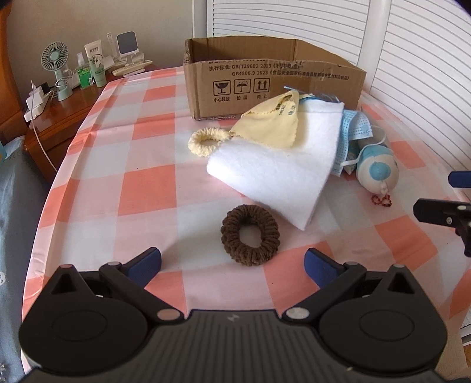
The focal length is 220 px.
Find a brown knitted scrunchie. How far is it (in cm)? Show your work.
Location: (244, 214)
Endpoints: (221, 237), (279, 232)
Size in pixels = √((279 - 221)² + (237 - 232)²) = 58 px
Real size ≈ 4.0 cm
Distance = focal length × real size / size in pixels = 220 × 4.0 / 58 = 15.2 cm
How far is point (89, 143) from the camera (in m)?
0.230
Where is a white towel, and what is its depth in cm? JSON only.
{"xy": [287, 181], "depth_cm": 15.5}
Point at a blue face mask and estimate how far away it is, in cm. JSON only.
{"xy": [355, 127], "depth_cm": 15.2}
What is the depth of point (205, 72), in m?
0.208
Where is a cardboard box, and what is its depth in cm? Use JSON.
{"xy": [231, 73], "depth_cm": 21.5}
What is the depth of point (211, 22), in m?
0.747
